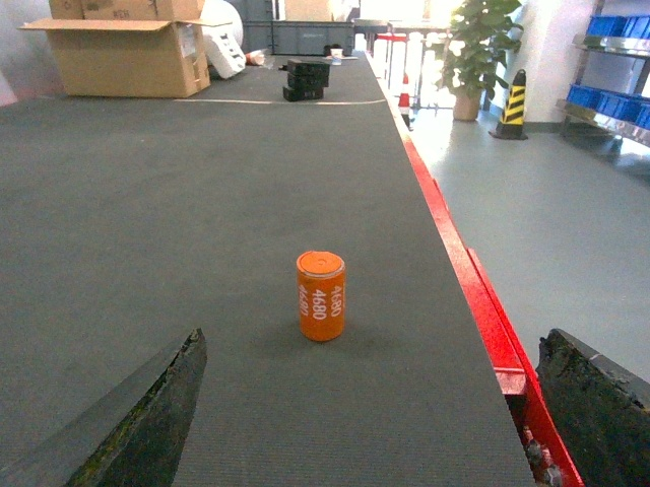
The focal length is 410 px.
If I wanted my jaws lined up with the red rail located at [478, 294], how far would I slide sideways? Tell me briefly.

Just about 158mm right.

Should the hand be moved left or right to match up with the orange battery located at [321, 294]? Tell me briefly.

Left for the orange battery located at [321, 294].

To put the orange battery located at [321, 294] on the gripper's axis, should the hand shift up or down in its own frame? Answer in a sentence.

It's down in the gripper's frame.

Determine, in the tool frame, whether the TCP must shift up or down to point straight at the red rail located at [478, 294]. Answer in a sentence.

Go down.

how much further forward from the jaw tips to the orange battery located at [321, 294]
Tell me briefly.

Roughly 229mm.

